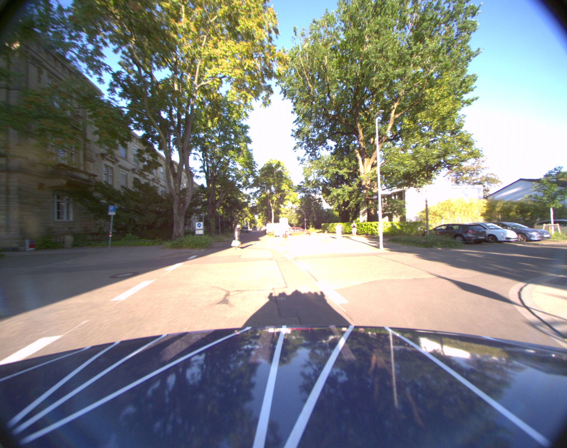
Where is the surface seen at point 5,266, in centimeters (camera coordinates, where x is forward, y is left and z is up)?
(1020, 1433, -205)

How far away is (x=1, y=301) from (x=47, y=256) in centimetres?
1142

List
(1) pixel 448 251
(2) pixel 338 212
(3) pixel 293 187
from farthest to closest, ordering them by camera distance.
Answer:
(2) pixel 338 212
(3) pixel 293 187
(1) pixel 448 251

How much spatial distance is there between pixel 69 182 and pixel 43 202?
256 cm

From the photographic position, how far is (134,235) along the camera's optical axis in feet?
60.3

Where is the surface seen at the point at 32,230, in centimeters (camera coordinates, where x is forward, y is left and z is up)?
(1537, 1948, -34)

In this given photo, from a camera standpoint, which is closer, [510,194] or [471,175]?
[510,194]

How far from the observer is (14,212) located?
14.5m

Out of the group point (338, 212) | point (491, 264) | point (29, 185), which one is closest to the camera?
point (491, 264)

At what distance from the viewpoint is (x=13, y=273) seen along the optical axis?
8648 millimetres

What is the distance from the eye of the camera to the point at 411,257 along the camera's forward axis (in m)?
10.0

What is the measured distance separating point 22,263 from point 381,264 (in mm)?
18454

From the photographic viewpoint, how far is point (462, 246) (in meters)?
12.9

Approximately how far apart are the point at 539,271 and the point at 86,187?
29060 millimetres

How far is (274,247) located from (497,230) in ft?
55.3

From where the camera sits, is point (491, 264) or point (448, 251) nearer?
point (491, 264)

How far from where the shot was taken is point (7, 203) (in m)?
14.4

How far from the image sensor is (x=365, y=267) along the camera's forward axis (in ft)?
25.3

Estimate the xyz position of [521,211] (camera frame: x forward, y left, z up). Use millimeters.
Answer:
(21890, -26068, 1603)

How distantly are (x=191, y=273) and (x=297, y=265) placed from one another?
163 inches

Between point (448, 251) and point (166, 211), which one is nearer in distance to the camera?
point (448, 251)

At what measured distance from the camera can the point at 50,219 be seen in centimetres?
1682

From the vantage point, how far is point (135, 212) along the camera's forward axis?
18.9 meters
